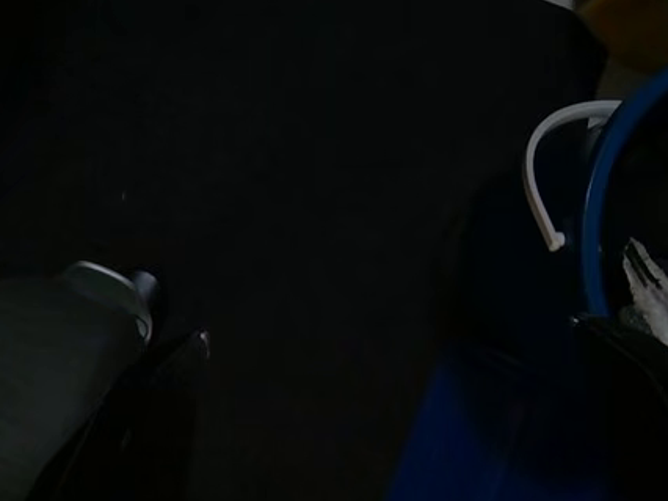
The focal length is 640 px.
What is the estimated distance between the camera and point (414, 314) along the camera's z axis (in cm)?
66.4

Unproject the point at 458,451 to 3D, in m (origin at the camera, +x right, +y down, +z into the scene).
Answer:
(0.128, 0.205, 0.666)

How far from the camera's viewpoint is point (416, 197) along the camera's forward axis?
0.670 meters

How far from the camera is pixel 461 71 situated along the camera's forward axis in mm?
688

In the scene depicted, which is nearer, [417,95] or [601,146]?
[601,146]

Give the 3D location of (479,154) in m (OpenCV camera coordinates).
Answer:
(0.158, -0.105, 0.684)

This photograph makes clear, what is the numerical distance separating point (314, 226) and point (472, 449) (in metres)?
0.282

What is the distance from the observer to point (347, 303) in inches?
25.71

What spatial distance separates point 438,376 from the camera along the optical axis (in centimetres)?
66.5

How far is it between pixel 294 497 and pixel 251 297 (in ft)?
0.653

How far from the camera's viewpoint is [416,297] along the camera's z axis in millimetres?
665

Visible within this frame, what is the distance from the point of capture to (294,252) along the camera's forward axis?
25.46 inches

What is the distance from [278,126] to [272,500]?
0.371 meters

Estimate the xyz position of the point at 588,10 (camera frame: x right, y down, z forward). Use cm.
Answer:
(28.8, -27.1, 69.5)

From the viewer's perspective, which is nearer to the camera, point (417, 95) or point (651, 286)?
point (651, 286)

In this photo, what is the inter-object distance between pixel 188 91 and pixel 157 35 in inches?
2.58

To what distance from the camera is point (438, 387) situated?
2.178ft

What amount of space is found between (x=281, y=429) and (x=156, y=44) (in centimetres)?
40.5

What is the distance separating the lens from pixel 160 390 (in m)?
0.091

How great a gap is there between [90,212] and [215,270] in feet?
0.439

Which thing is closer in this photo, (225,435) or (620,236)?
(620,236)
